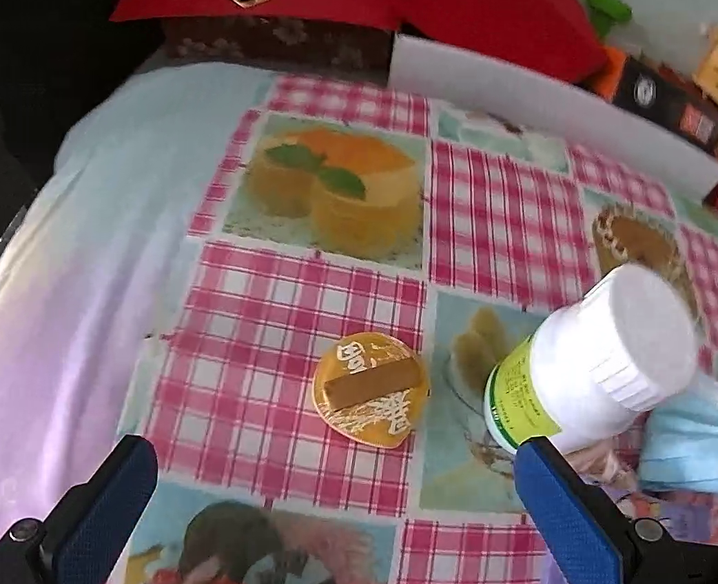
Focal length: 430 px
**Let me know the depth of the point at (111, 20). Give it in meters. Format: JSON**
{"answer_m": 0.324}

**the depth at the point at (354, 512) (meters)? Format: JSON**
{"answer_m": 0.166}

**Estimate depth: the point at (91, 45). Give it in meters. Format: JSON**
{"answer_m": 0.357}

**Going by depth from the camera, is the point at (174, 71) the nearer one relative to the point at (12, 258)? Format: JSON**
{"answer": false}

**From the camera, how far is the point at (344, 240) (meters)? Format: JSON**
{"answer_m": 0.235}

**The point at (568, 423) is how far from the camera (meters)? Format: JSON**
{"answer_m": 0.141}

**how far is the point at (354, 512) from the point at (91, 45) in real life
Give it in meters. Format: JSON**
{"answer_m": 0.529}

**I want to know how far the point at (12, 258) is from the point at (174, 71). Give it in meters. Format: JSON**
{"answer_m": 0.210}

